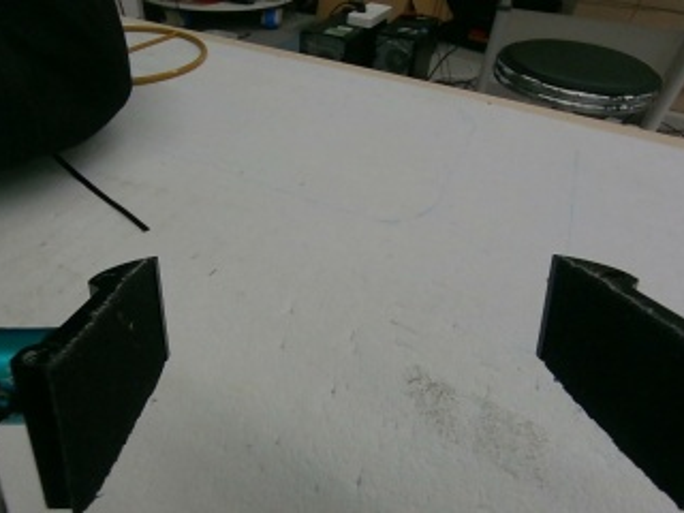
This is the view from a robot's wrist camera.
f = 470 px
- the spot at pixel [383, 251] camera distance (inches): 9.2
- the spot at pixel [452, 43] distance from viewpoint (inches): 93.2
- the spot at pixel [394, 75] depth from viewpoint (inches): 16.3
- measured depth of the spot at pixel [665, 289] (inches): 9.2
